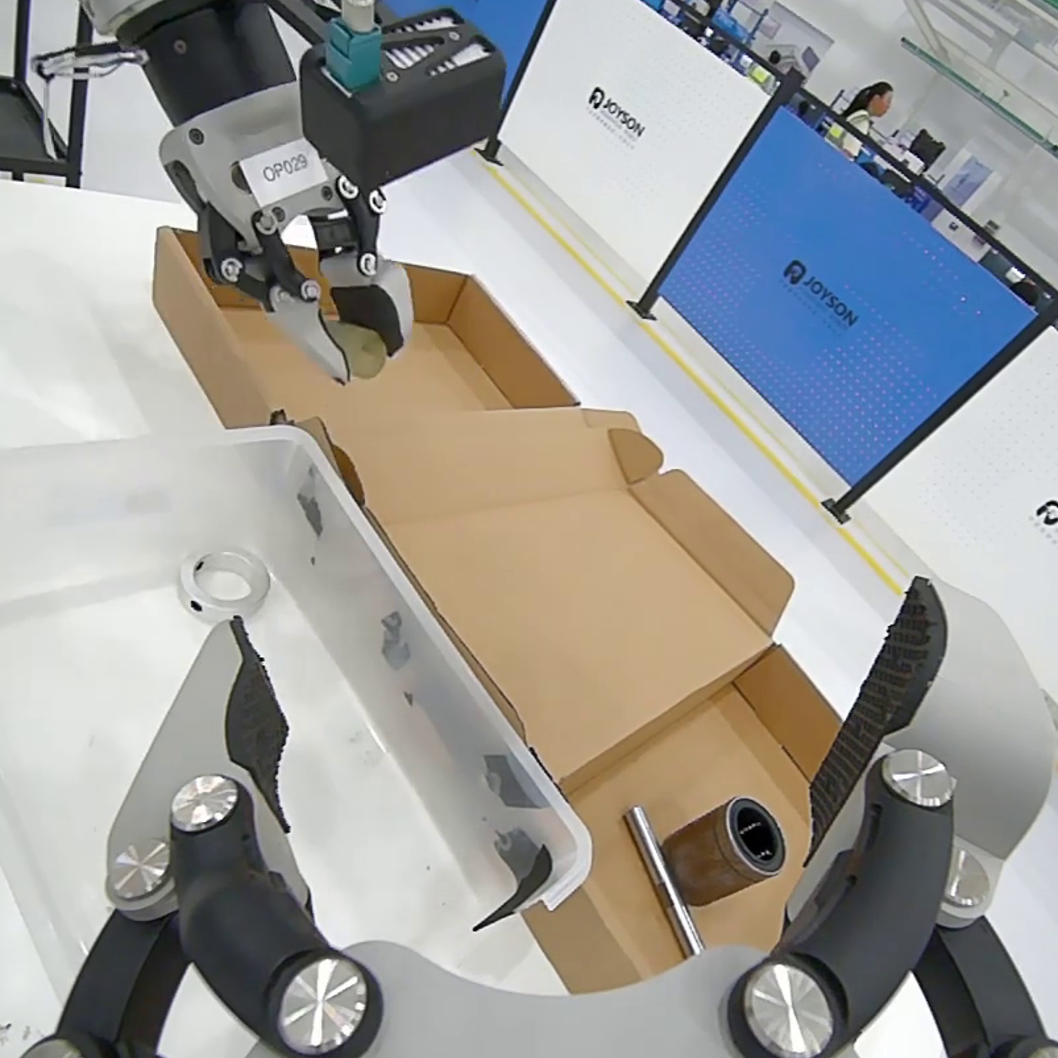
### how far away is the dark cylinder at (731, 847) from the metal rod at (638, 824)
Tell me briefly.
Straight line: 71 millimetres.

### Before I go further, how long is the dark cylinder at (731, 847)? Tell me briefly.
It measures roughly 75 millimetres.

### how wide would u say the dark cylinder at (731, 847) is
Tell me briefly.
The dark cylinder at (731, 847): about 49 millimetres.

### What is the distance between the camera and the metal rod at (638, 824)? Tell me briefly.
Looks like 432 millimetres.

